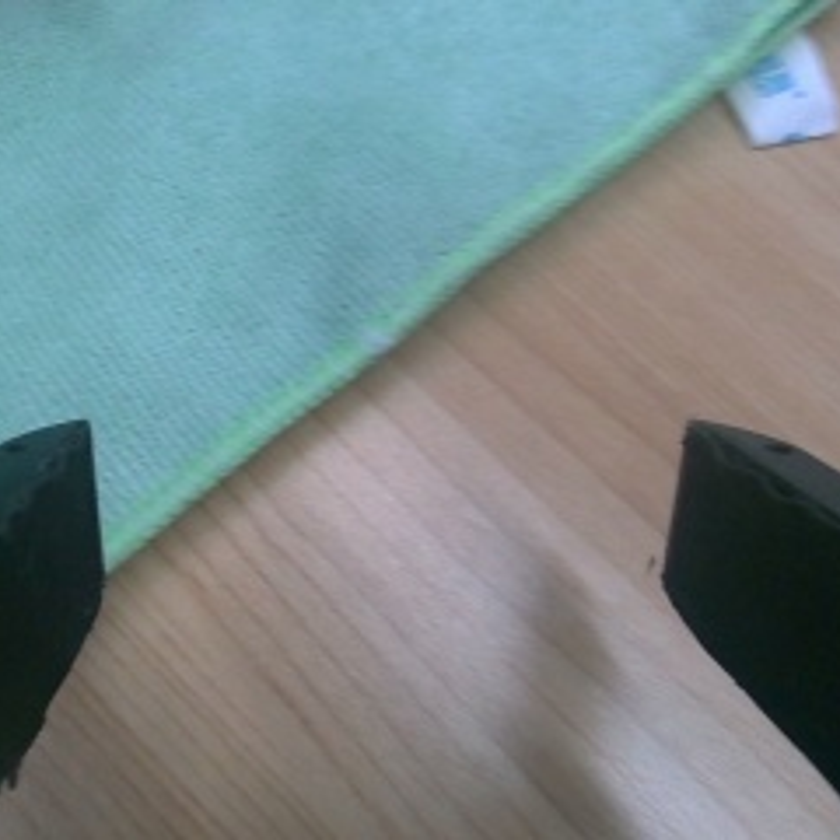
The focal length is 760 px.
The white label measures 2.3 centimetres across.
The vector from the white label at (x=785, y=92) to the cloth at (x=155, y=225) has a length of 14.1 centimetres.
Along the camera's viewing axis, the cloth is 14.6 centimetres out.
